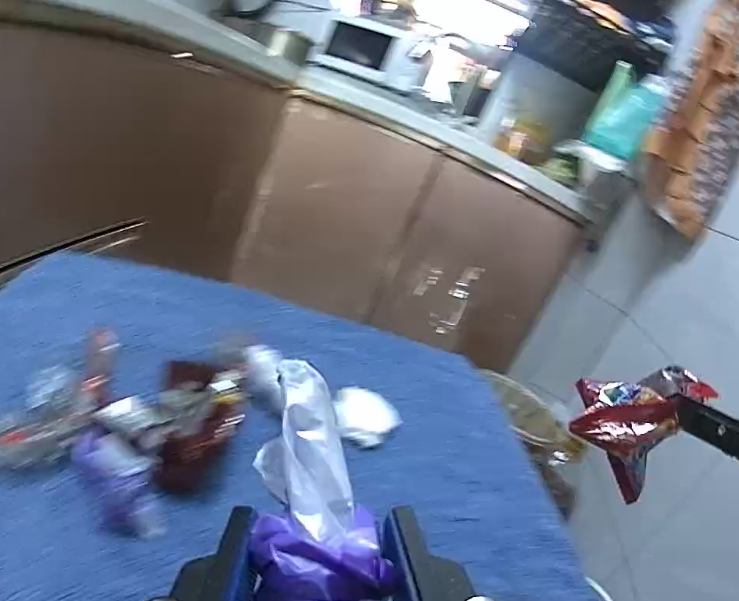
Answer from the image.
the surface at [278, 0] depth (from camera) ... 1664 mm
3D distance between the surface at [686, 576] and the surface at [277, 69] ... 1318 mm
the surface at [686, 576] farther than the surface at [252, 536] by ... 421 mm
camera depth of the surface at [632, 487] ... 219 mm
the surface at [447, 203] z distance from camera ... 1313 mm
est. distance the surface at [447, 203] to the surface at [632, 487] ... 1158 mm
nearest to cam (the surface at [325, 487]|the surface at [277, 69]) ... the surface at [325, 487]
